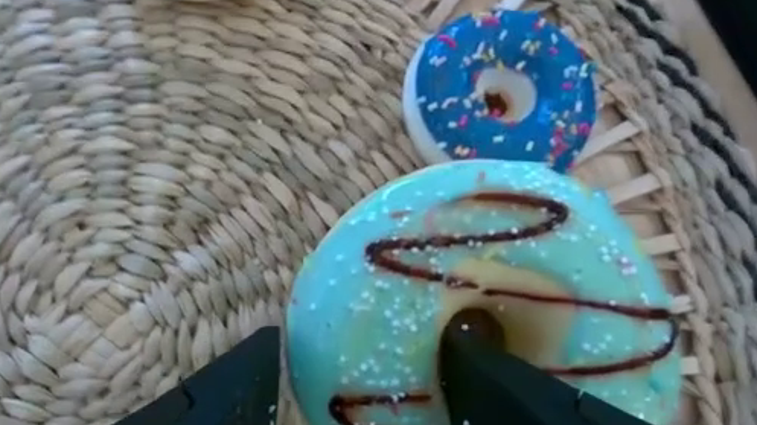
<question>Would the test x < width / 2 evaluate to true for the green donut seen at (503,329)?</question>
<answer>No</answer>
<question>To push the small purple donut seen at (503,86) out of the shot without it ever being centred, should the camera turn left or right?</question>
<answer>Left</answer>
<question>If the small purple donut seen at (503,86) slid straight away from the gripper, which way would it move across this image, right or left?</question>
<answer>Right</answer>
